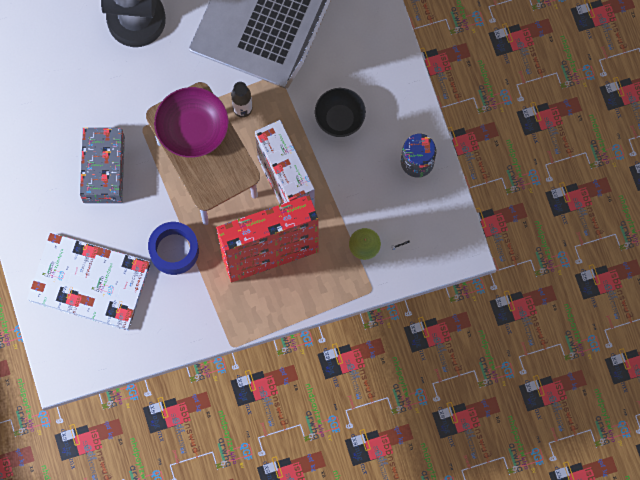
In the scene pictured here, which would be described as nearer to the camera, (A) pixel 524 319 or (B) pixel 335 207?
(B) pixel 335 207

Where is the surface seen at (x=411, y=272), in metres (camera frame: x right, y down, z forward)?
(0.201, 0.071, 4.276)

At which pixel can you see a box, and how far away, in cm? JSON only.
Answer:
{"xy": [282, 164], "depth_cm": 412.4}

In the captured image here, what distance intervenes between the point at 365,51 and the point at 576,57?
1.133 m

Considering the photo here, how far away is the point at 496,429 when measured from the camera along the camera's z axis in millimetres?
5099

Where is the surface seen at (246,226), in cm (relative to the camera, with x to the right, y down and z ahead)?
(-15.1, -2.8, 401.0)

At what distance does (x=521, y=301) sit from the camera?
5187 millimetres

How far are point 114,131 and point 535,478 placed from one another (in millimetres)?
1539

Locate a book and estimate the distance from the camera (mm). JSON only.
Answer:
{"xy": [89, 281], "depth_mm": 4246}

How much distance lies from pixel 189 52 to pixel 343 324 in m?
1.064

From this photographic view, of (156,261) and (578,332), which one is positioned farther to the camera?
(578,332)

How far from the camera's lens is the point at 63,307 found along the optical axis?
423.2cm

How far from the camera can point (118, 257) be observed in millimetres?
4260

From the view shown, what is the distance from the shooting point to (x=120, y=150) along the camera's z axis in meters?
4.277

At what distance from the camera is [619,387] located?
16.823 feet

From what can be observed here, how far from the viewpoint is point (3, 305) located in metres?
5.185

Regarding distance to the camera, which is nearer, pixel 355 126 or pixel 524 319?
pixel 355 126

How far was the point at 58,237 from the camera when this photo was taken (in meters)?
4.272

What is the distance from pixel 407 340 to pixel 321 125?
3.285 ft
